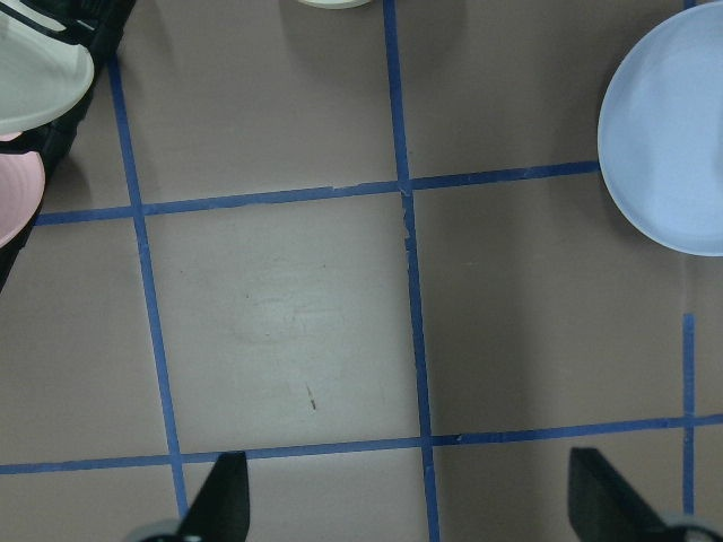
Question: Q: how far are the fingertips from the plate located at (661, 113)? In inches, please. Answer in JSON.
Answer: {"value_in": 16.3}

